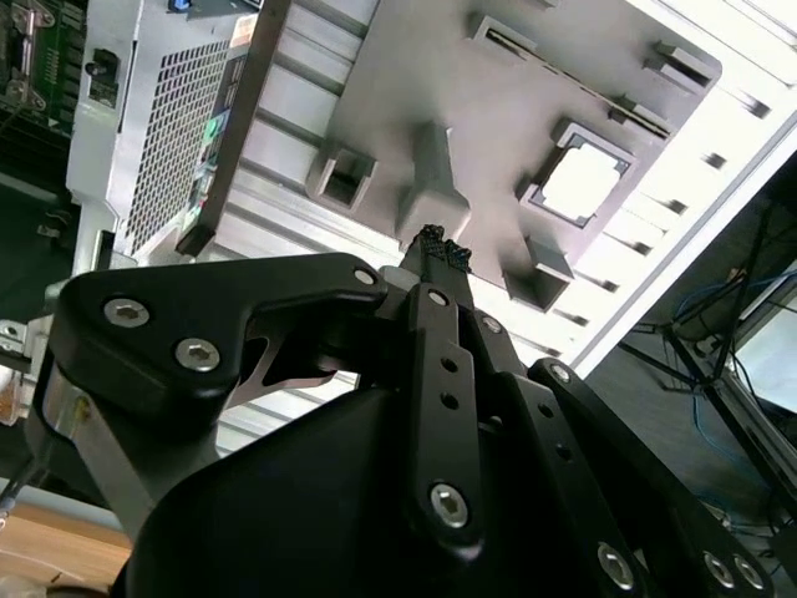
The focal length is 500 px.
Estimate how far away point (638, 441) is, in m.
0.10
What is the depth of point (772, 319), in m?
1.24
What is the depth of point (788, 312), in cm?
123.0
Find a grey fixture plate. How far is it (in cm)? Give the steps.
Position in the image: (419, 74)
Opposite edges: (360, 52), (640, 178)
Apparent size = √((640 - 360)² + (178 - 52)²) = 307 px
True size ≈ 21.6 cm
Distance = focal length × true size / apparent size = 500 × 21.6 / 307 = 35.2 cm
